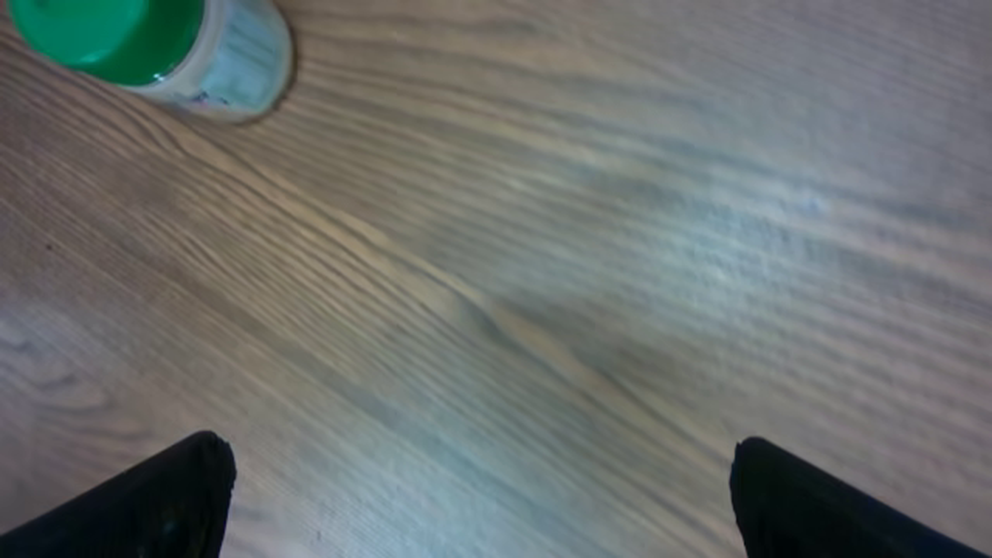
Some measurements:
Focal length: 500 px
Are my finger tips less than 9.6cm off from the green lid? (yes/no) no
